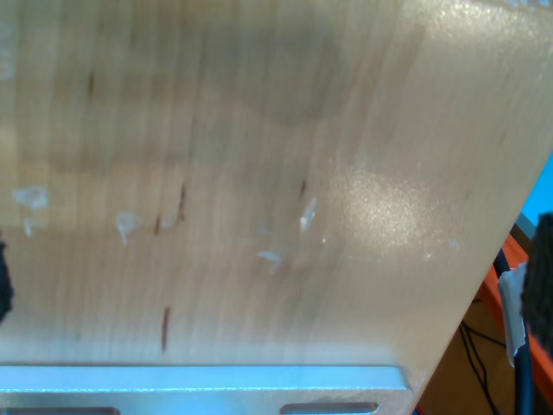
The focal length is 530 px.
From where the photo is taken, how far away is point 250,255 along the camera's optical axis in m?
0.145

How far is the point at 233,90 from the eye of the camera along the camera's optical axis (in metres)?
0.120

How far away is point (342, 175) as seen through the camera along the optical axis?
137 millimetres

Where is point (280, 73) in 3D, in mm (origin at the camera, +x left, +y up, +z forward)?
(1, 30, 120)

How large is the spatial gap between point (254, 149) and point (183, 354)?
0.231 ft

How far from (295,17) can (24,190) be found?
0.073 metres

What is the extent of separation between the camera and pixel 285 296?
156mm

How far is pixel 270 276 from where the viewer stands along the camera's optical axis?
15.0 cm

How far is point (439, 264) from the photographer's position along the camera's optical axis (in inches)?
6.32

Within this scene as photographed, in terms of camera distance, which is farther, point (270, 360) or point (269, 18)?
point (270, 360)

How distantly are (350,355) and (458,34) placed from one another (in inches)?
4.13

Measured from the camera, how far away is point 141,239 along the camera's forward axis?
0.136m

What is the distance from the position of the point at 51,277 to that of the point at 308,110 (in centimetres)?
7.8

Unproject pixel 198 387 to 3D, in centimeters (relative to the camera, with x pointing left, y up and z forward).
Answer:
(2.6, -5.5, 16.1)

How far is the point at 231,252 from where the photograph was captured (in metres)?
0.143

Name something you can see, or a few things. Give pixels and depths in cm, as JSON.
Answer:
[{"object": "aluminium strip", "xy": [200, 377], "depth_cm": 16.3}]
